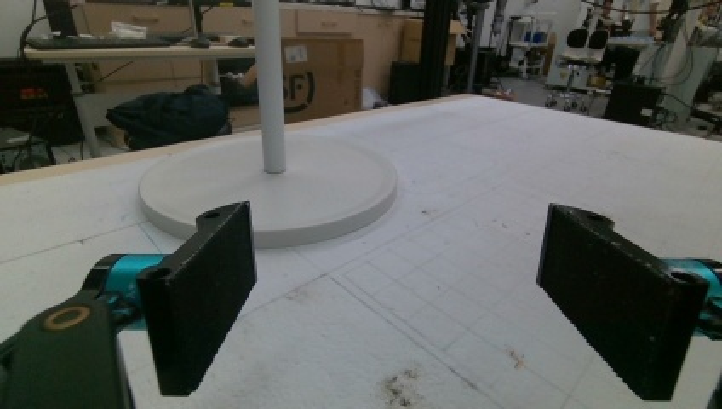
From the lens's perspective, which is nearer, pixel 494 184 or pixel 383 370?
pixel 383 370

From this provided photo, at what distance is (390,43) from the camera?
9.856ft

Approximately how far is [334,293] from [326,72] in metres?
1.884

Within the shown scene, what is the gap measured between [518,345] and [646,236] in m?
0.172

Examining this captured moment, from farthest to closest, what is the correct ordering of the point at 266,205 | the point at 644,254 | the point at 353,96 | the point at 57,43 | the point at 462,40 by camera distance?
the point at 462,40 > the point at 353,96 > the point at 57,43 > the point at 266,205 > the point at 644,254

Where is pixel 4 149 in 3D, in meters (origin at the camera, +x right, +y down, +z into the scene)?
(-1.203, -0.187, 1.238)

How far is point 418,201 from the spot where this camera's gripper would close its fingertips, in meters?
0.195

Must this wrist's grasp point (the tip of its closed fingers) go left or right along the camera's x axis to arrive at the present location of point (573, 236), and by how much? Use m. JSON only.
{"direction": "right", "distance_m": 0.041}

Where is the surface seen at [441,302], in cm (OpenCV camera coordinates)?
(4.3, 5.2, 19.6)

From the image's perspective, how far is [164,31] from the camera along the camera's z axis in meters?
1.845

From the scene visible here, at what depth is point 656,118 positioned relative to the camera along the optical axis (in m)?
2.574

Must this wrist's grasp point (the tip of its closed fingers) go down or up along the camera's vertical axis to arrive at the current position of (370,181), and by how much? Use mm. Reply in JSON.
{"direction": "up", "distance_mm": 27}

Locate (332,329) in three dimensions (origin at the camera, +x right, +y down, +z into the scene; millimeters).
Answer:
(-14, 60, 176)

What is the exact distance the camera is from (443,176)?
356 millimetres

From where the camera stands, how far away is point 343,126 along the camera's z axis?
501 mm

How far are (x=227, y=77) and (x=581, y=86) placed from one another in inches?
122.55

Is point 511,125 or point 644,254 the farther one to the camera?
point 511,125

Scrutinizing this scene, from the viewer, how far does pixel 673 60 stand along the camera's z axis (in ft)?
9.054

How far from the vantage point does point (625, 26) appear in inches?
124.84

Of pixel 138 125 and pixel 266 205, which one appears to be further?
pixel 138 125

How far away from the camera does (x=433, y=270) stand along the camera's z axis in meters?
0.222

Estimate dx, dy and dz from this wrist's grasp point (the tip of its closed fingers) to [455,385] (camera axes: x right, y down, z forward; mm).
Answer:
(29, 67, 38)

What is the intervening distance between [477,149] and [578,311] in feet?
1.218

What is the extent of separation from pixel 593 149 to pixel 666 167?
0.078 meters

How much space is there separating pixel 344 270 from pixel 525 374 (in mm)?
106

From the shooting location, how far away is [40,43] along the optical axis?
124.7 cm

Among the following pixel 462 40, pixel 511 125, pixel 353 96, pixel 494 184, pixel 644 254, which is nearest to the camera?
pixel 644 254
